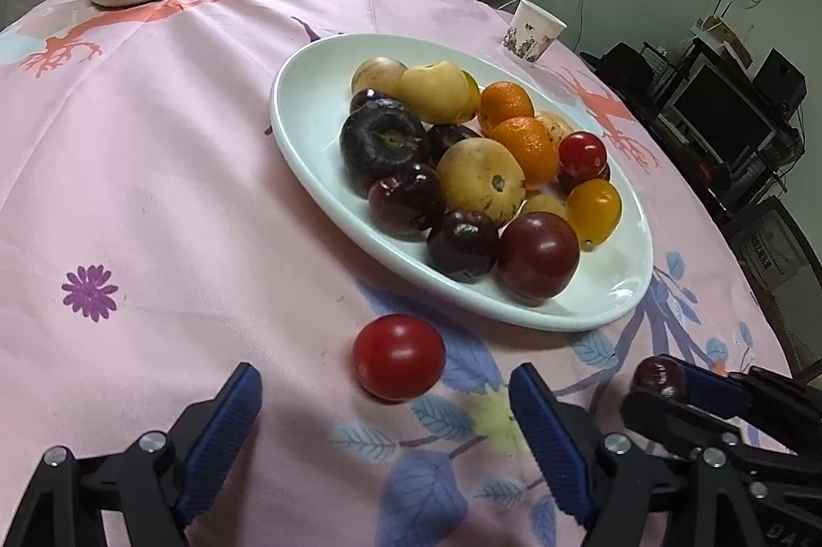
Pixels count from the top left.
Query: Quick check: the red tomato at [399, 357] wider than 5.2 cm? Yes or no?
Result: no
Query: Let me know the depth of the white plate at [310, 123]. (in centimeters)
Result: 19.0 cm
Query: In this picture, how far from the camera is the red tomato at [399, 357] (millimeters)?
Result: 117 mm
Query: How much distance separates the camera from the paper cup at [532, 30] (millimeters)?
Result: 385 mm
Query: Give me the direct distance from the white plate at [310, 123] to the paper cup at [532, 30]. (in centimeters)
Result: 37.7 cm
